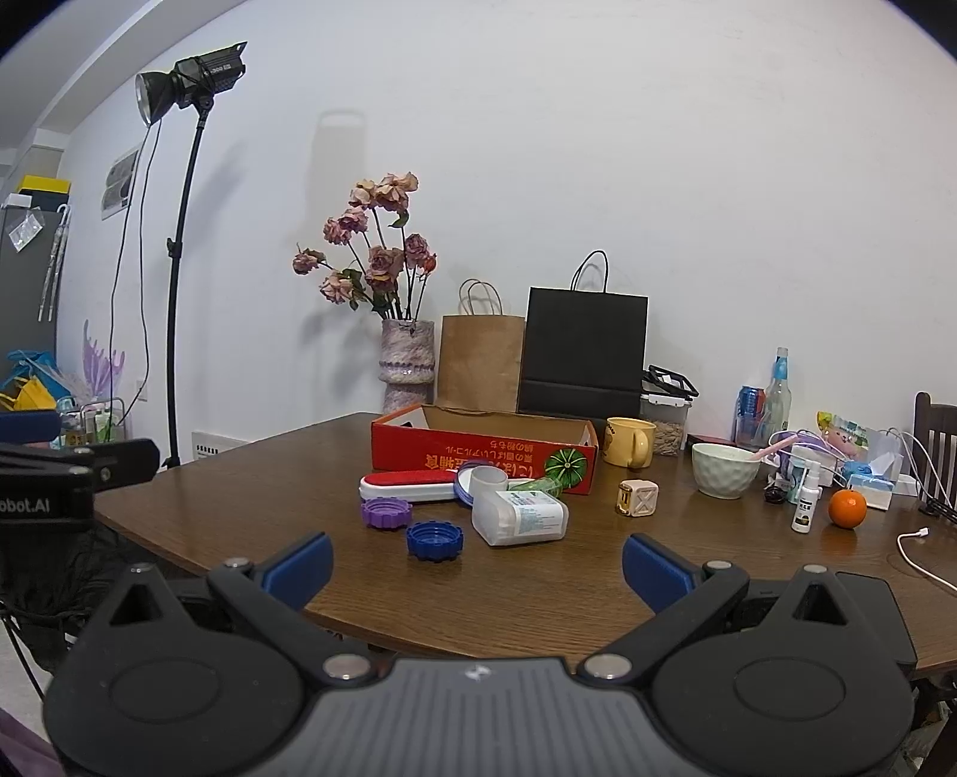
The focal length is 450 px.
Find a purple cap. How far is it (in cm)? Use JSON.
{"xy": [387, 511], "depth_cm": 46.0}
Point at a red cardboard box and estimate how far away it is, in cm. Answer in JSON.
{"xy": [420, 435], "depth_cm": 63.8}
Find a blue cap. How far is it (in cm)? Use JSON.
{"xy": [433, 541], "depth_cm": 40.8}
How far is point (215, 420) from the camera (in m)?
1.36
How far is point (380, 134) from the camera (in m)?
1.03
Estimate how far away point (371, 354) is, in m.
1.15
